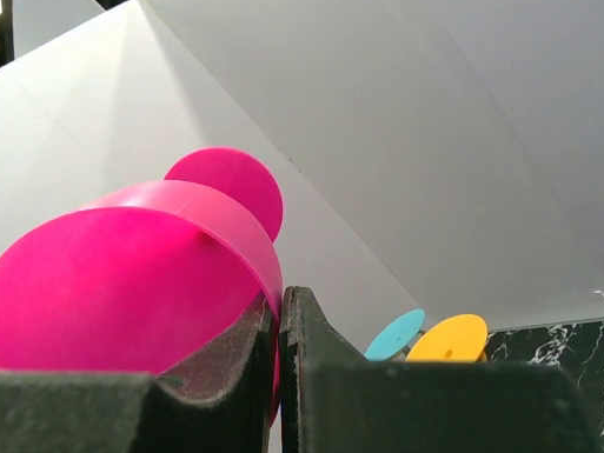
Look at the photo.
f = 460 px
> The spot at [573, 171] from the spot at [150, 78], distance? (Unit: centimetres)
Around 72.1 cm, point to point.
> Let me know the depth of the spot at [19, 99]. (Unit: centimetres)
The camera is 74.4 cm from the spot at [19, 99].
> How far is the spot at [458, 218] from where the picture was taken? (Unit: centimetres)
80.5 cm or so.
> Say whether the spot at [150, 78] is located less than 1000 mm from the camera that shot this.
Yep.
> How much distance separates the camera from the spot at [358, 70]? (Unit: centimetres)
Close to 73.8 cm.
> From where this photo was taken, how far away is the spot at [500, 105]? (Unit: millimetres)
The depth is 641 mm.
